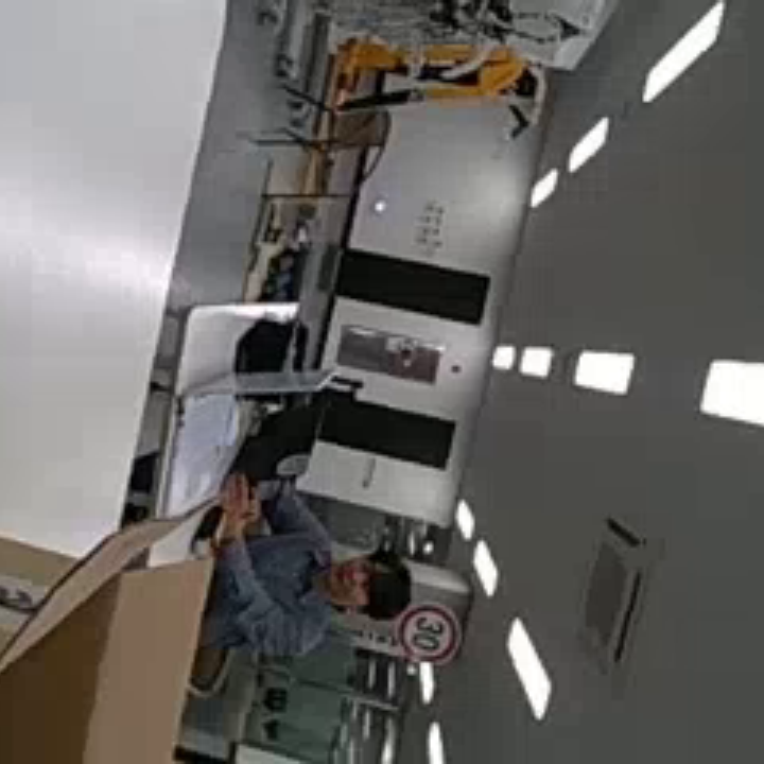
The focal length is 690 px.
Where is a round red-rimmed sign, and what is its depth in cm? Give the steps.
Position in the image: (428, 625)
Endpoints: (399, 635), (459, 635)
Apparent size = 459 - 399 = 60 px
Physical size ≈ 42.9 cm
Depth = focal length · physical size / apparent size = 690 · 42.9 / 60 = 493.4 cm
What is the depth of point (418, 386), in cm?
1066.5
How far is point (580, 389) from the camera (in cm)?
583.9
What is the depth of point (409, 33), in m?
5.10
